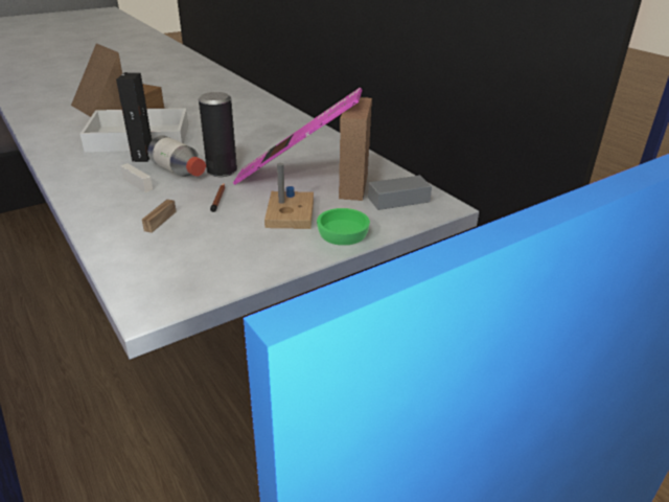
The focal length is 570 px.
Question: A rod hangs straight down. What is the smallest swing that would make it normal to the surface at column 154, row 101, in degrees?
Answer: About 90 deg.

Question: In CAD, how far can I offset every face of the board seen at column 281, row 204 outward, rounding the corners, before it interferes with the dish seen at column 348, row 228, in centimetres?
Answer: About 1 centimetre.

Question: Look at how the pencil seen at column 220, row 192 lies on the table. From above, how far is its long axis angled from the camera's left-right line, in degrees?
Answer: About 89 deg.

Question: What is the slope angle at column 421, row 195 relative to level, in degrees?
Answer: About 90 deg.

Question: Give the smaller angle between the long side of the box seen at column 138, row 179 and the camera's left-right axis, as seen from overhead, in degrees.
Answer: About 44 deg.

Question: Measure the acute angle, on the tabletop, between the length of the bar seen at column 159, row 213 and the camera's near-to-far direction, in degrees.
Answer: About 18 deg.

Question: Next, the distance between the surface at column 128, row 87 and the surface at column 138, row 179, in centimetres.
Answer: About 16 centimetres.

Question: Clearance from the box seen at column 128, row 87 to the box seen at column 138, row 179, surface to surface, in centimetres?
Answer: About 6 centimetres.

